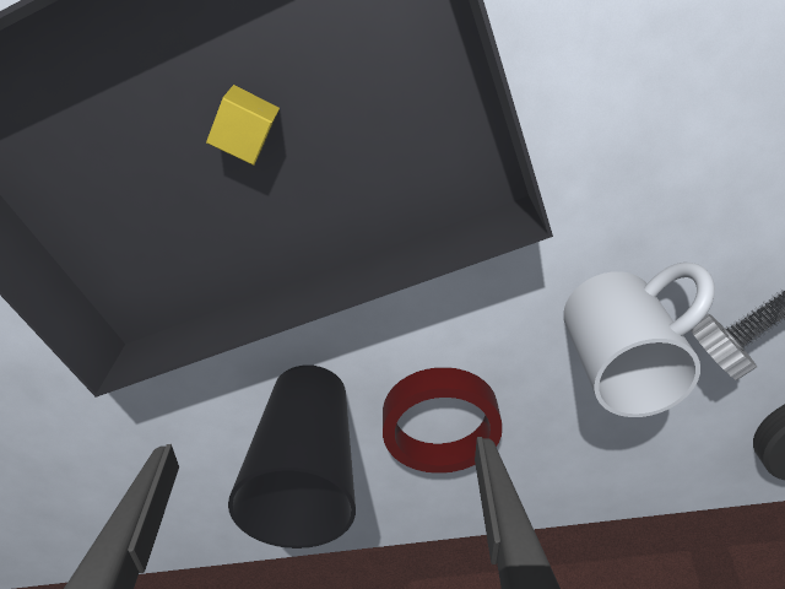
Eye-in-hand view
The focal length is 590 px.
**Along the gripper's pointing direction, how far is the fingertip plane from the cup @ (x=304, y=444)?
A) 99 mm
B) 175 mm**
B)

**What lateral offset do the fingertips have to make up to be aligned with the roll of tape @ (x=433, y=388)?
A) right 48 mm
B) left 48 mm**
A)

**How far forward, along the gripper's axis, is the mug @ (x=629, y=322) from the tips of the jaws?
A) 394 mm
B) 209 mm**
B)

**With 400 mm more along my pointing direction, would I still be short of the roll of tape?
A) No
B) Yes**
A)

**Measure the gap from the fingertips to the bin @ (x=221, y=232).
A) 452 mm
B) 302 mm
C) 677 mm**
B)

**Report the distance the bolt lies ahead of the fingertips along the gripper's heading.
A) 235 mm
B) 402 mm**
A)

